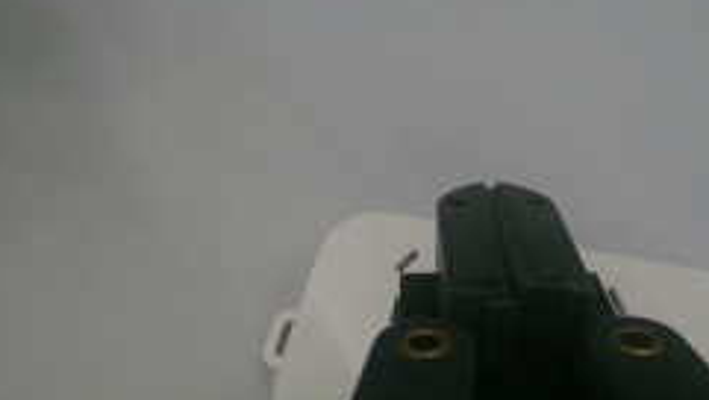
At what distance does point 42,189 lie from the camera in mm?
231

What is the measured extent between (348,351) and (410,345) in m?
0.09

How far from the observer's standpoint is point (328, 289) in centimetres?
16.8

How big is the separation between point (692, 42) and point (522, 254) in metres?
0.22

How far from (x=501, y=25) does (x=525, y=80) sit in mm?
33

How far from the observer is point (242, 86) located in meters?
0.25

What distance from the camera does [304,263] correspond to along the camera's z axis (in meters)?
0.21

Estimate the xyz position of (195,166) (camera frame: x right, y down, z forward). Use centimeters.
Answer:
(-5.5, -1.2, 23.3)

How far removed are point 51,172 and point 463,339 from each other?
20.3 cm

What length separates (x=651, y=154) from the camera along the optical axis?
0.22 m

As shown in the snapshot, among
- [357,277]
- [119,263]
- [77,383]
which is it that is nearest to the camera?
[357,277]

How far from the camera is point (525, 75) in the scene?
249 mm

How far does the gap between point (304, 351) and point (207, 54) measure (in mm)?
149

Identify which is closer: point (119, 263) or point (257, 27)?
point (119, 263)

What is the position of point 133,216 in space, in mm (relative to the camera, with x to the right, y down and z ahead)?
(-73, 5, 222)

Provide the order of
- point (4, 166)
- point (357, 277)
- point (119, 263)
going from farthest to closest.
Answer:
point (4, 166) → point (119, 263) → point (357, 277)

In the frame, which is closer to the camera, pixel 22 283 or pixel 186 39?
pixel 22 283

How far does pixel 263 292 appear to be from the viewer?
0.20 m

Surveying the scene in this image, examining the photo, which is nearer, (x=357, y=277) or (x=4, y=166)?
(x=357, y=277)

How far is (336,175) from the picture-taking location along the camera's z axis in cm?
22.7

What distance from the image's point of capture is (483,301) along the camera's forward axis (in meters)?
0.08

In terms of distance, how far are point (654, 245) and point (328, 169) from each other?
0.375 ft

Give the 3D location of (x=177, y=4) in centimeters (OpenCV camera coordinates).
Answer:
(-7.5, -8.4, 28.2)
